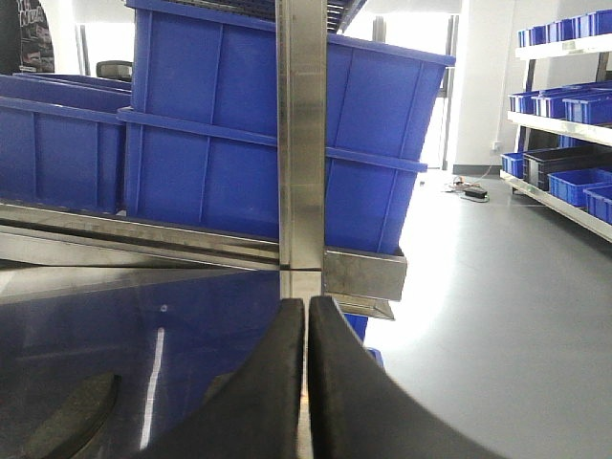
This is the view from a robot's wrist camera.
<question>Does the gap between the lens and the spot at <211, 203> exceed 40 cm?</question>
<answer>Yep</answer>
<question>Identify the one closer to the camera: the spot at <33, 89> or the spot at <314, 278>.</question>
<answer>The spot at <314, 278></answer>
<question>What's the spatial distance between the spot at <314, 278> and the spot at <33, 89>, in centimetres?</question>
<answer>79.1 cm</answer>
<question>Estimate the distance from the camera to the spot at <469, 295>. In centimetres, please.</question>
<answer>245.8 cm</answer>
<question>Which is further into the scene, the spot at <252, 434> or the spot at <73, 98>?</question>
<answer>The spot at <73, 98></answer>
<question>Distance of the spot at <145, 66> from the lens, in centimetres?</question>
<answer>68.3 cm</answer>
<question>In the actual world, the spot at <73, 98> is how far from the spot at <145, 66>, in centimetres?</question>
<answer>44.7 cm</answer>
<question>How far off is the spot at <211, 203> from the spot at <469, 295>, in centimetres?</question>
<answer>203.6 cm</answer>
